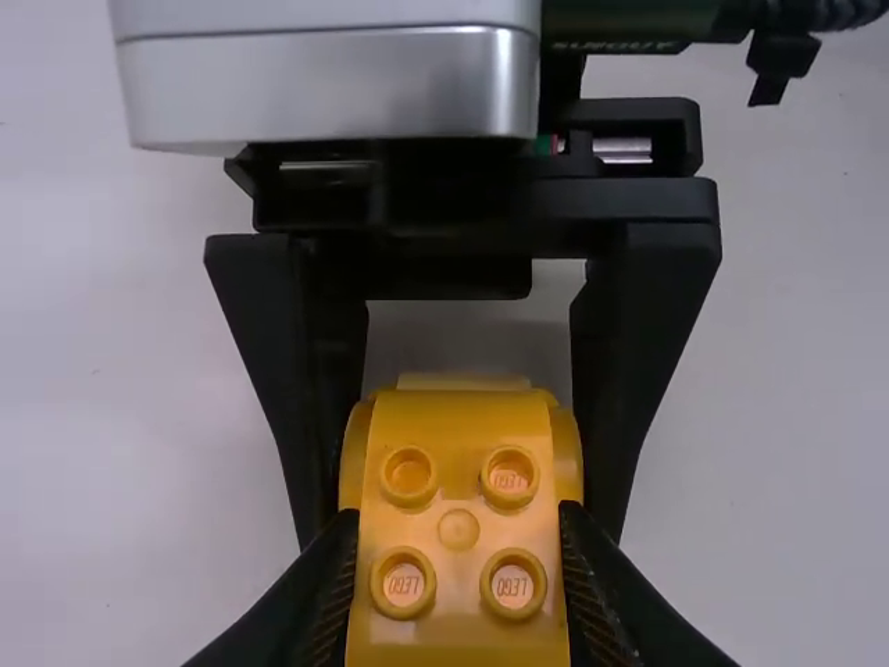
The yellow block seen at column 459, row 468 — how much sideways and how much up or down to line up? I need it in inches. Format: JSON Count left and down as positive.
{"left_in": 0.0, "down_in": -0.5}

